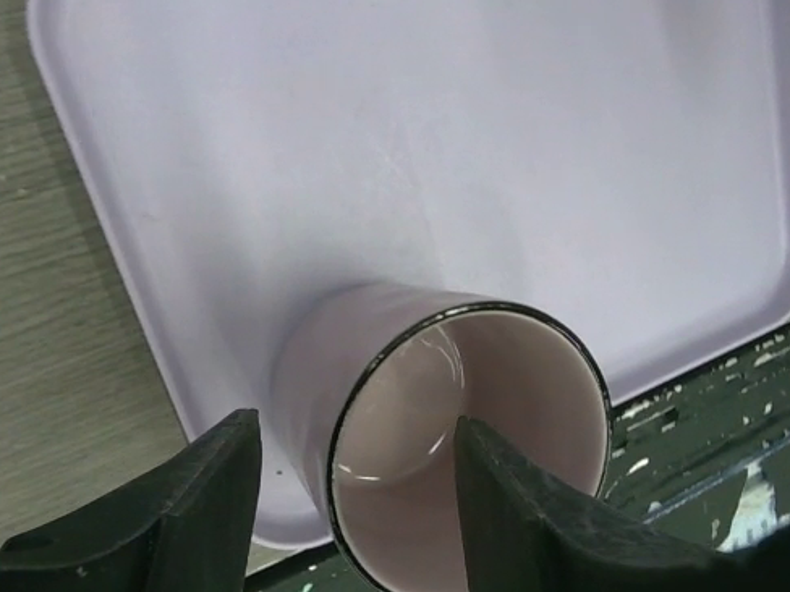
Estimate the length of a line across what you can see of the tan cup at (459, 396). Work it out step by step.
Physical span ≈ 8.0 cm
Opposite edges: (326, 514), (549, 317)
Span in the image = sqrt((549 - 326)^2 + (514 - 317)^2) = 298 px
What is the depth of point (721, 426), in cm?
32.8
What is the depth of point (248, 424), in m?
0.133
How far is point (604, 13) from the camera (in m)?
0.257
